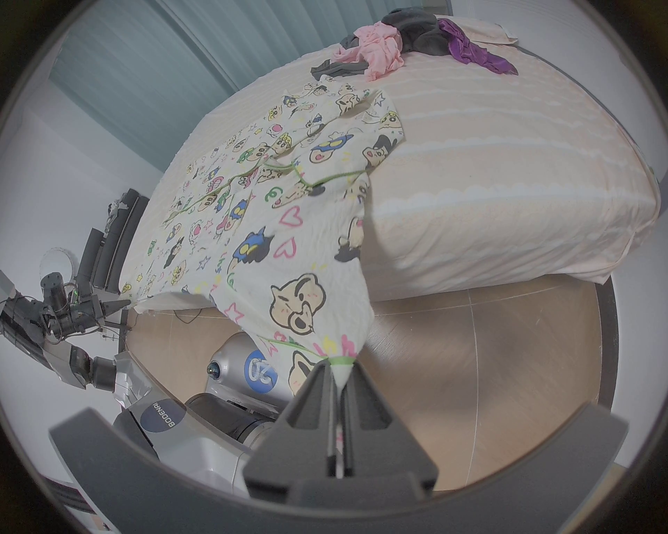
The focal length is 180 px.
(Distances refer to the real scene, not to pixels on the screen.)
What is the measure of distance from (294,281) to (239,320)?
0.184 feet

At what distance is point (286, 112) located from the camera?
1.065ft

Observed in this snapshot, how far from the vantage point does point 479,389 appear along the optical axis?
14.26 inches

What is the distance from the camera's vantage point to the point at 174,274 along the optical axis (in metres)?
0.21

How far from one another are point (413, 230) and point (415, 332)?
16.70 inches

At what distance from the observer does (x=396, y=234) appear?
6.91 inches

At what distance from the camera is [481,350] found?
0.40 meters

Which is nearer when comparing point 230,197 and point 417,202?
point 417,202

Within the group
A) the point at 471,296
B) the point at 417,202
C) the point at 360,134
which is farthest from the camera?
the point at 471,296

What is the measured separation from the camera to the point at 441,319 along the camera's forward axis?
18.59 inches

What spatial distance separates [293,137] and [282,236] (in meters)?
0.22

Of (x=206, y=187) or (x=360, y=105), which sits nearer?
(x=360, y=105)

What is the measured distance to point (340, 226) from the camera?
128 millimetres

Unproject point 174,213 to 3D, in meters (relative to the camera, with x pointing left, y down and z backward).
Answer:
(0.408, -0.138, -0.356)

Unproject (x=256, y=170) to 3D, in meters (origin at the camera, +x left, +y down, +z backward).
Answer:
(0.122, -0.153, -0.251)

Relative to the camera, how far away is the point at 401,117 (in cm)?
20.4

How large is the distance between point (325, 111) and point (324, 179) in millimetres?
189

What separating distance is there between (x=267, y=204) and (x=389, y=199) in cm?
12.8

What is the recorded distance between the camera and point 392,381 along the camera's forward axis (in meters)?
0.46

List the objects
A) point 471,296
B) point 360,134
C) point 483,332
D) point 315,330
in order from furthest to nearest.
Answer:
1. point 471,296
2. point 483,332
3. point 360,134
4. point 315,330

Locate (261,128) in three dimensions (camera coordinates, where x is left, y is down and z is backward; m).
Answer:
(0.169, -0.324, -0.338)

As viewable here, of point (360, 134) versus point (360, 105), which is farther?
point (360, 105)

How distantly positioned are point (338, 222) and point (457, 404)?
23.61 inches
